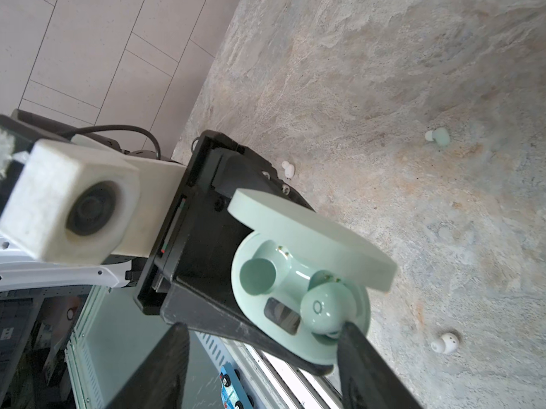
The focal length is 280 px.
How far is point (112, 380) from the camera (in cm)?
66.2
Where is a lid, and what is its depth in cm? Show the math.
Position in the image: (320, 242)
Opposite edges: (231, 201), (394, 275)
Apparent size = sqrt((394 - 231)^2 + (275 - 201)^2) = 179 px
Physical size: about 5.4 cm
Depth = focal length * physical size / apparent size = 280 * 5.4 / 179 = 8.4 cm
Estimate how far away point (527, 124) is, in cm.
29.1
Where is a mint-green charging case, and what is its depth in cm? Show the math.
Position in the image: (323, 285)
Opposite edges: (238, 248), (369, 316)
Apparent size = sqrt((369 - 238)^2 + (316 - 248)^2) = 148 px
Physical size: about 5.8 cm
Depth = focal length * physical size / apparent size = 280 * 5.8 / 148 = 11.0 cm
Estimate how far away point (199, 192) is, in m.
0.148
